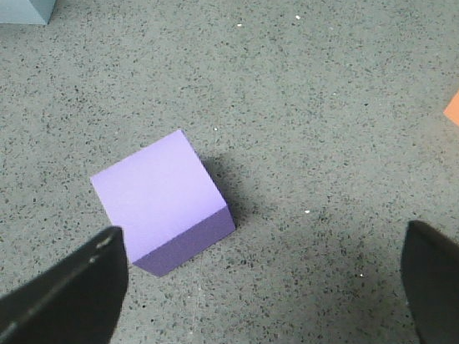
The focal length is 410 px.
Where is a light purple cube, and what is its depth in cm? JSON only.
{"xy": [158, 194], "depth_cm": 24.2}
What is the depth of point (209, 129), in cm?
32.6
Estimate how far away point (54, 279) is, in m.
0.085
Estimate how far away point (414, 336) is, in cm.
26.2
